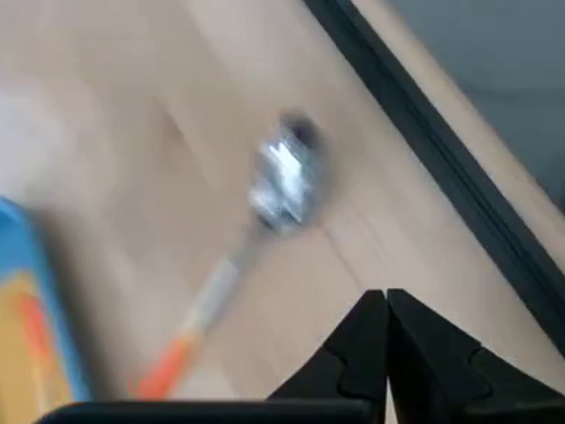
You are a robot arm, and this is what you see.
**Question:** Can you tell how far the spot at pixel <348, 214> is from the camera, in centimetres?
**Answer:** 23.8 cm

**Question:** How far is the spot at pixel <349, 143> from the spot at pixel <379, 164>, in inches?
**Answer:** 0.8 in

